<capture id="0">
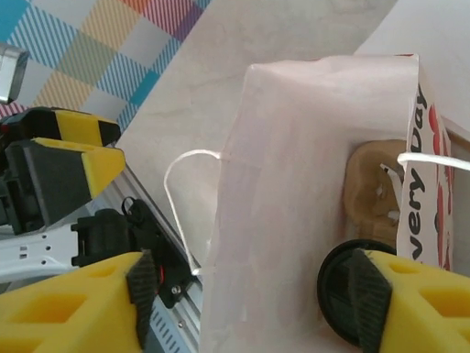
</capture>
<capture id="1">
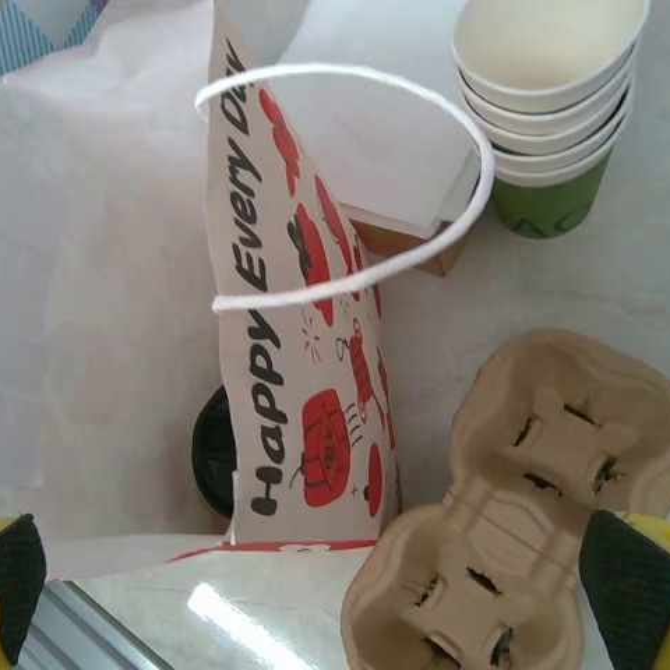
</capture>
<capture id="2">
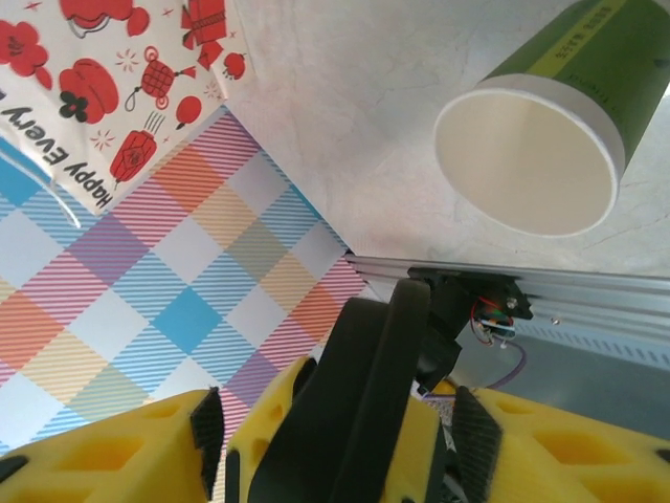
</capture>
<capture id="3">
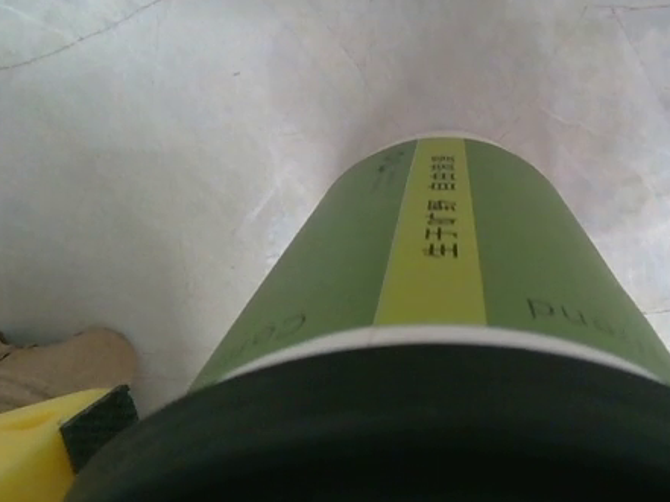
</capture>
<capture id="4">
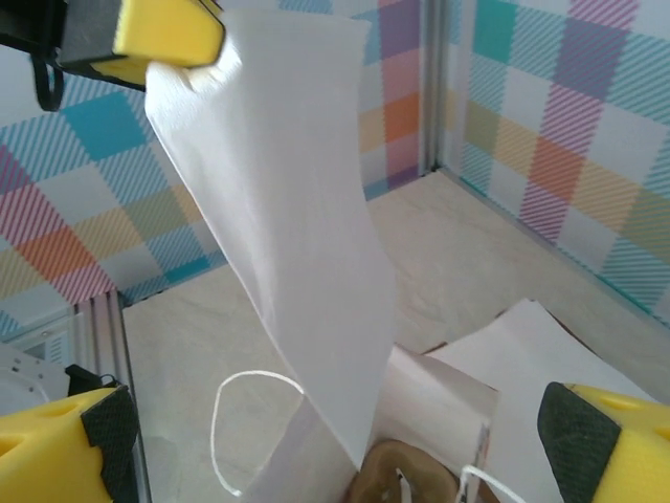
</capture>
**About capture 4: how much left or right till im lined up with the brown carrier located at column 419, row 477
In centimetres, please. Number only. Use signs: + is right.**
9.8

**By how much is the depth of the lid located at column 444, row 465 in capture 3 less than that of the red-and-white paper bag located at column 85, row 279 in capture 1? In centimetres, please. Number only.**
24.2

